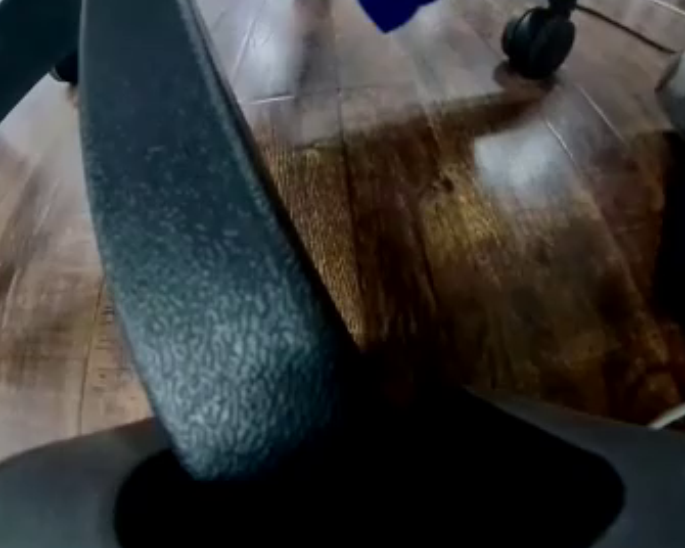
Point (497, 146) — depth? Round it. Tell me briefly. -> 19cm from the camera.
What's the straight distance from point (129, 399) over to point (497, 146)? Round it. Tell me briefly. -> About 28cm.
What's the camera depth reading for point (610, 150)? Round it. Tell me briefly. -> Maybe 18cm.
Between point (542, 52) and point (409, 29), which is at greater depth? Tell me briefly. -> Point (409, 29) is farther.
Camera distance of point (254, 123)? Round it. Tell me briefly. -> Roughly 22cm.
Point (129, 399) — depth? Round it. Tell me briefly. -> Depth: 15cm.
